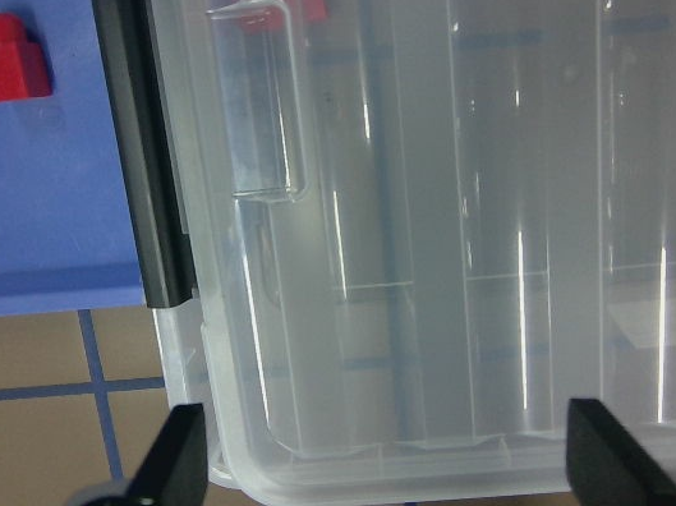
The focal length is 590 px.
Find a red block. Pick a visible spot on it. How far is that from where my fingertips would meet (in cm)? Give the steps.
Where the fingertips would meet: at (382, 414), depth ≈ 16.0 cm
Red block: at (10, 59), depth ≈ 39.1 cm
Ahead = object depth - fingertip depth = 39.1 - 16.0 = 23.1 cm
Right of the fingertips ≈ -22.8 cm
Down from the fingertips ≈ -15.2 cm
Straight-line distance = √(ahead² + right² + down²) = √(23.1² + (-22.8)² + (-15.2)²) = 35.8 cm
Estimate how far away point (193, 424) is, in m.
0.134
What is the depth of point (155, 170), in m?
0.254
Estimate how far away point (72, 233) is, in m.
0.444
